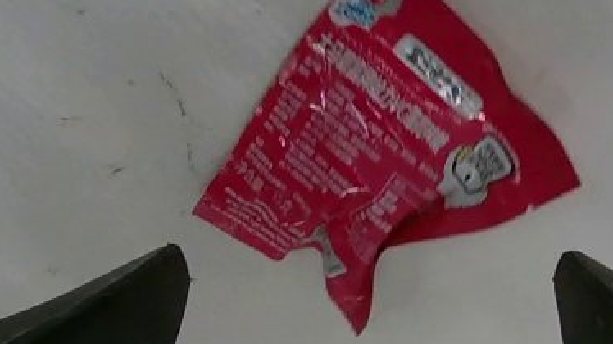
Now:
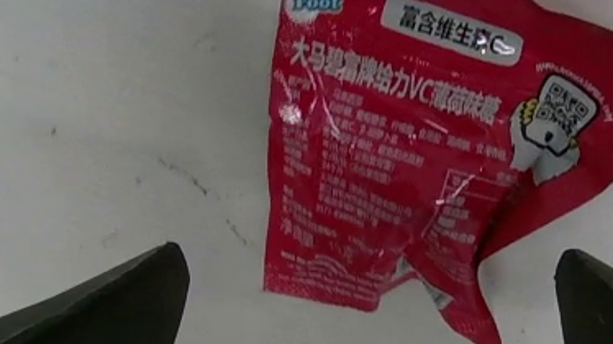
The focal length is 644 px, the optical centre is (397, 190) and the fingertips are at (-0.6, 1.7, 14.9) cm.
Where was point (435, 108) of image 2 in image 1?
[403, 126]
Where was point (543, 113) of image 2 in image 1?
[472, 160]
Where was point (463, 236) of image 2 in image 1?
[383, 224]
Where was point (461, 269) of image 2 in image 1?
[368, 249]
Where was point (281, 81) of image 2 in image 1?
[299, 57]
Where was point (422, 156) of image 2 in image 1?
[379, 155]
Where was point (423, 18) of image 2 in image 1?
[424, 60]
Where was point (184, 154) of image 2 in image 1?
[184, 78]
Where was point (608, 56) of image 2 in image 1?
[535, 138]
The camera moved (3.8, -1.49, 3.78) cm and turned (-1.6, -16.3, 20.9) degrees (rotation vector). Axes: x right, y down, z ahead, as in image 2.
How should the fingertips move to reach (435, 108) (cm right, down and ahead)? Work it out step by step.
Match in image 1: (403, 126)
Lens distortion: small
With the camera's turn undone = (403, 126) rotated by (1.6, 16.3, -20.9) degrees = (560, 73)
Shift in x = 560 - 435 = 125 px
Pixels from centre = 560 - 397 = 163 px
Depth = (focal length * move right - pixels from centre * move ahead) / shift = (644 * 3.8 - 163 * 3.78) / 125 = (2447.2 - 616.14) / 125 = 1831.06 / 125 = 14.6 cm
Right of the camera = (x - centre x) * depth / focal length = (435 - 397) * 14.6 / 644 = 0.9 cm
Down from the camera = (y - centre y) * depth / focal length = (108 - 190) * 14.6 / 644 = -1.9 cm
From the fingertips = (right, down, depth) - fingertips = (0.9, -1.9, 14.6) - (-0.6, 1.7, 14.9) = (1.5, -3.6, -0.3) cm
If I closed now, would that point be between the fingertips? no
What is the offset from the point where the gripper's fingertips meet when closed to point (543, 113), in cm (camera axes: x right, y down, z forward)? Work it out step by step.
Match in image 1: (472, 160)
Lens distortion: small
With the camera's turn undone = (472, 160) rotated by (1.6, 16.3, -20.9) degrees = (645, 78)
Shift in x = 645 - 543 = 102 px
Pixels from centre = 645 - 397 = 248 px
Depth = (focal length * move right - pixels from centre * move ahead) / shift = (644 * 3.8 - 248 * 3.78) / 102 = (2447.2 - 937.44) / 102 = 1509.76 / 102 = 14.8 cm
Right of the camera = (x - centre x) * depth / focal length = (543 - 397) * 14.8 / 644 = 3.4 cm
Down from the camera = (y - centre y) * depth / focal length = (113 - 190) * 14.8 / 644 = -1.8 cm
From the fingertips = (right, down, depth) - fingertips = (3.4, -1.8, 14.8) - (-0.6, 1.7, 14.9) = (4.0, -3.5, -0.1) cm
If I closed now, would that point be between the fingertips? no
